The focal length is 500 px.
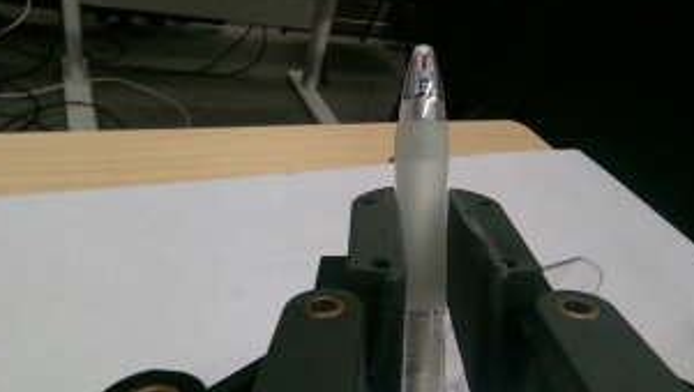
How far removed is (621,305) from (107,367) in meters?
0.375

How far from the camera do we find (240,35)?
2.193 meters

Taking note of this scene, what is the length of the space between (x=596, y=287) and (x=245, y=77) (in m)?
1.700

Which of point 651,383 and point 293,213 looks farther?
point 293,213

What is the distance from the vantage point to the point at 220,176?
423 millimetres

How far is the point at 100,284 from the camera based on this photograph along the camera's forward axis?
0.288 m

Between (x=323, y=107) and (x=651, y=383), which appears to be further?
(x=323, y=107)

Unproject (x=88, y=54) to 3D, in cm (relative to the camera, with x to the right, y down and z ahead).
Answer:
(-85.0, -46.7, 175.9)

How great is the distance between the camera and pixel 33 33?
5.825 feet

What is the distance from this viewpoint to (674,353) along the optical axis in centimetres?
36.4

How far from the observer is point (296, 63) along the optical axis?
2.120 m

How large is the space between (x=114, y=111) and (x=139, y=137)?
1240 mm

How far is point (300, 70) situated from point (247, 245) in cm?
182.5

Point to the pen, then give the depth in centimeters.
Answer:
(420, 252), 10.1 centimeters

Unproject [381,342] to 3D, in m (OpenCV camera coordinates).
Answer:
(0.006, 0.023, 0.078)

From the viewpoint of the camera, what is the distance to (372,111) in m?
1.925

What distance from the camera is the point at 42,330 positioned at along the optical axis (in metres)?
0.259

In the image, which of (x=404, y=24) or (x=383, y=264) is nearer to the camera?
(x=383, y=264)
